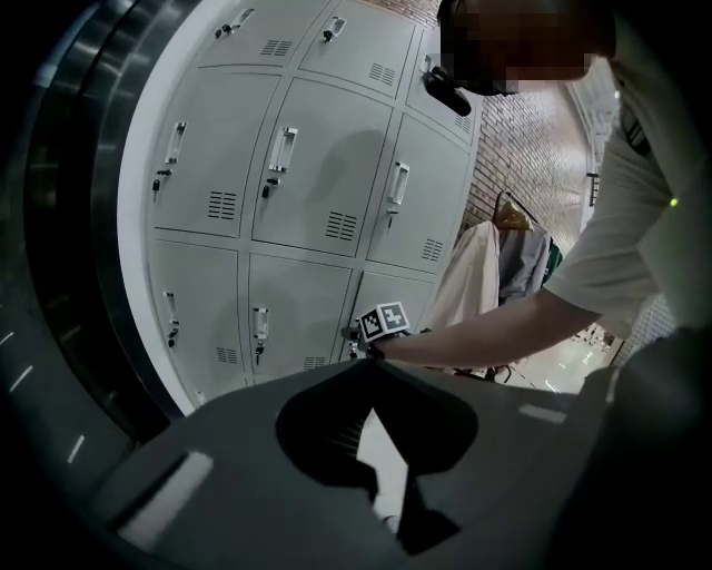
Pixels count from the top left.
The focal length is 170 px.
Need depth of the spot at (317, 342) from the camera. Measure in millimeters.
Maybe 494 mm.
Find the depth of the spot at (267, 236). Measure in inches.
14.1 in.
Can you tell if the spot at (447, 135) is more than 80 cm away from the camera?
No.
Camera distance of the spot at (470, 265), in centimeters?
That's 72.3 cm.
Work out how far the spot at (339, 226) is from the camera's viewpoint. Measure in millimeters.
The spot at (339, 226) sits about 398 mm away.
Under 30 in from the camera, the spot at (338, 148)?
Yes.
